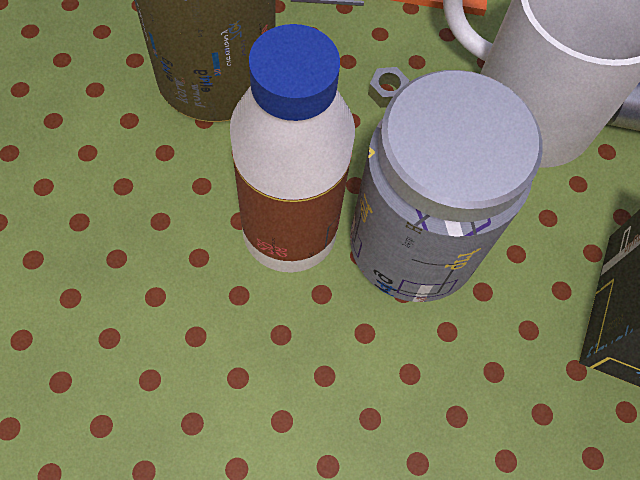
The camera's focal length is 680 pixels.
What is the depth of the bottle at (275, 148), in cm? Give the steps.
True span ~ 4.5 cm
Edge pixels: (232, 148), (352, 148)
Apparent span = 352 - 232 = 120 px
Depth = focal length * true span / apparent span = 680 * 4.5 / 120 = 25.5 cm
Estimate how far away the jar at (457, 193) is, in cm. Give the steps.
True span ~ 6.1 cm
Edge pixels: (367, 157), (514, 216)
Apparent span = sqrt((514 - 367)**2 + (216 - 157)**2) = 158 px
Depth = focal length * true span / apparent span = 680 * 6.1 / 158 = 26.3 cm
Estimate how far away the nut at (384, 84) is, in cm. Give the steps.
True span ~ 2.1 cm
Edge pixels: (372, 98), (397, 69)
Apparent span = sqrt((397 - 372)**2 + (98 - 69)**2) = 38 px
Depth = focal length * true span / apparent span = 680 * 2.1 / 38 = 37.6 cm
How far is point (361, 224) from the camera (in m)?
0.300
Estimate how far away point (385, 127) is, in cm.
24.9
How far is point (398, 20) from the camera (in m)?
0.402
